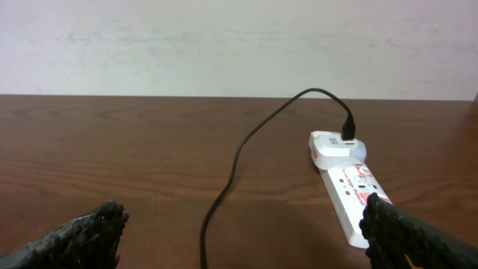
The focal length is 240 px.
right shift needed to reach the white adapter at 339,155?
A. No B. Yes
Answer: B. Yes
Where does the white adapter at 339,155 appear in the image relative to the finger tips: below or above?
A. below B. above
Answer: B. above
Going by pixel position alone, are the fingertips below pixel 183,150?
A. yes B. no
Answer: A. yes
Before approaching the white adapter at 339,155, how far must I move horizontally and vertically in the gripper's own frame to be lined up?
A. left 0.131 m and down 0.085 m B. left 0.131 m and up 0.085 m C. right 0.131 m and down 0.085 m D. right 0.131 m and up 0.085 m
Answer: C. right 0.131 m and down 0.085 m
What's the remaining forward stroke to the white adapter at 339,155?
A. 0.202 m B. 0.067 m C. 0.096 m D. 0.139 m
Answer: A. 0.202 m
